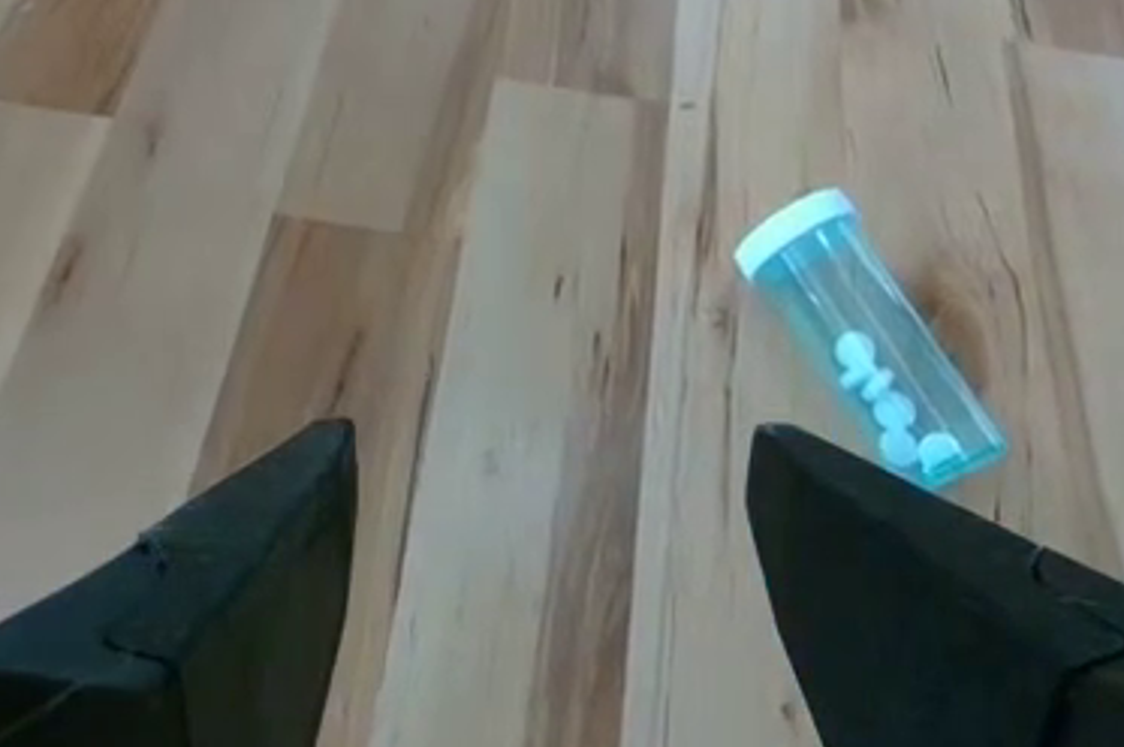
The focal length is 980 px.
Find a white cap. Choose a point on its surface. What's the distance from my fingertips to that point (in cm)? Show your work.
Where the fingertips would meet: at (573, 471), depth ≈ 11.0 cm
White cap: at (821, 206), depth ≈ 19.9 cm
Ahead = object depth − fingertip depth = 19.9 − 11.0 = 8.9 cm
Right of the fingertips ≈ 5.9 cm
Down from the fingertips ≈ -3.8 cm
Distance = √(ahead² + right² + down²) = √(8.9² + 5.9² + (-3.8)²) = 11.3 cm
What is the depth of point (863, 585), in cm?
8.3
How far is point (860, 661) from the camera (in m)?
0.083
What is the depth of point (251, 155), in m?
0.228
